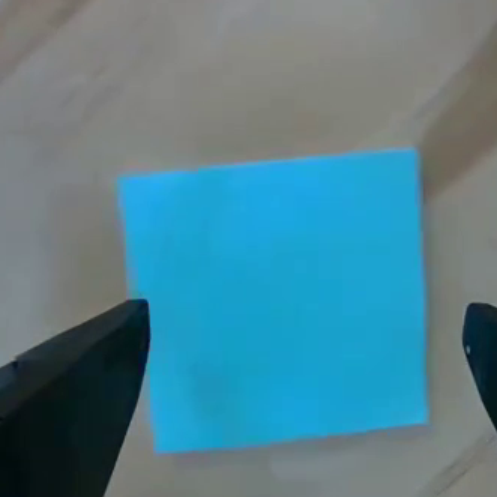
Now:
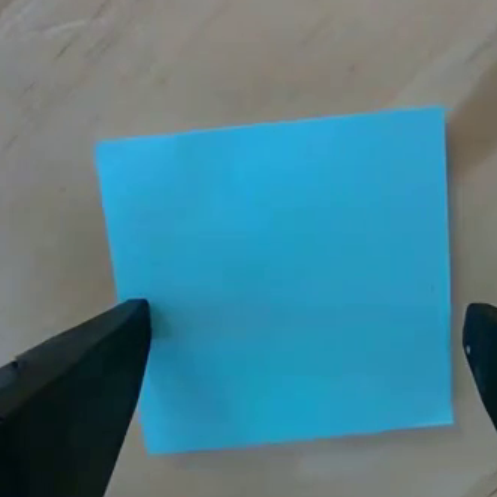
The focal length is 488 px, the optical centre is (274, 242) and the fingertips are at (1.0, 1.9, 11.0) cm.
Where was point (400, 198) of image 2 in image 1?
[374, 226]
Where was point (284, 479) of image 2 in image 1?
[271, 477]
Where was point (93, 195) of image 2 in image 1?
[112, 220]
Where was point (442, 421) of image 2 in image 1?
[417, 421]
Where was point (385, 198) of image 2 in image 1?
[361, 226]
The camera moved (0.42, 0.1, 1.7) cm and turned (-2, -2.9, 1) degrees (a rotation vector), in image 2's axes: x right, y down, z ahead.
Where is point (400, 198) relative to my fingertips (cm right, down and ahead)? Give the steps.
Same point in image 1: (374, 226)
Lens distortion: small
Without the rotation = (374, 226) rotated by (2, 2.9, -1) degrees = (400, 207)
Disparity in y = 207 - 198 = 9 px, too small to triangulate
Depth by eye ≈ 11.0 cm
Right of the camera = (x - centre x) × depth / focal length = (400 - 274) × 11.0 / 488 = 2.8 cm
Down from the camera = (y - centre y) × depth / focal length = (198 - 242) × 11.0 / 488 = -1.0 cm
From the fingertips = (right, down, depth) - fingertips = (2.8, -1.0, 11.0) - (1.0, 1.9, 11.0) = (1.8, -2.9, 0.0) cm
Between the fingers? no
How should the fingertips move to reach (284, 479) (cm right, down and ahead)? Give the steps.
Same point in image 1: (271, 477)
Lens distortion: small
Without the rotation = (271, 477) rotated by (2, 2.9, -1) degrees = (299, 456)
Disparity in y = 456 - 479 = -23 px
Pixels from centre = 456 - 242 = 214 px
Depth = (focal length × move down - pixels from centre × move ahead) / disparity = (488 × 0.1 - 214 × 1.7) / (-23) = (48.8 - 363.8) / (-23) = -315 / (-23) = 13.7 cm
Right of the camera = (x - centre x) × depth / focal length = (284 - 274) × 13.7 / 488 = 0.3 cm
Down from the camera = (y - centre y) × depth / focal length = (479 - 242) × 13.7 / 488 = 6.7 cm
From the fingertips = (right, down, depth) - fingertips = (0.3, 6.7, 13.7) - (1.0, 1.9, 11.0) = (-0.7, 4.8, 2.7) cm
Between the fingers? no
